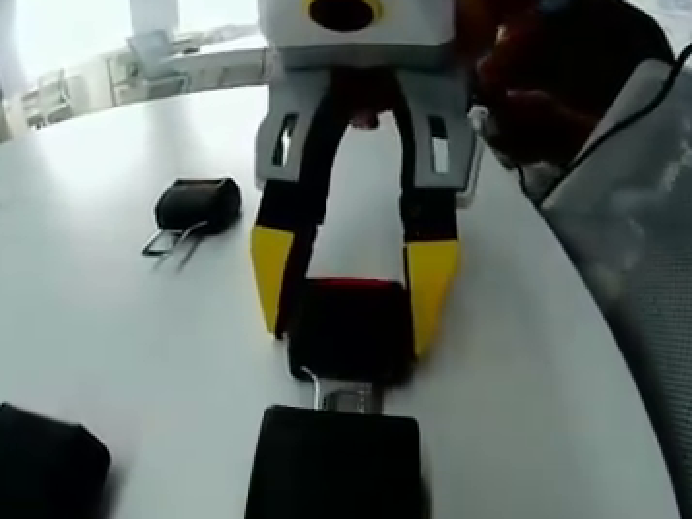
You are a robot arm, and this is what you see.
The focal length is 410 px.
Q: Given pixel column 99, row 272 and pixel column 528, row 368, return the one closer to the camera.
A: Pixel column 528, row 368.
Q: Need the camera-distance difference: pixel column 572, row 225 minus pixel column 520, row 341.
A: About 10.0 cm.
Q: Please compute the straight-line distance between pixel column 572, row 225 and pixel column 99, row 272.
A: About 34.2 cm.
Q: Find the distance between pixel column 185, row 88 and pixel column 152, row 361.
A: About 227.2 cm.
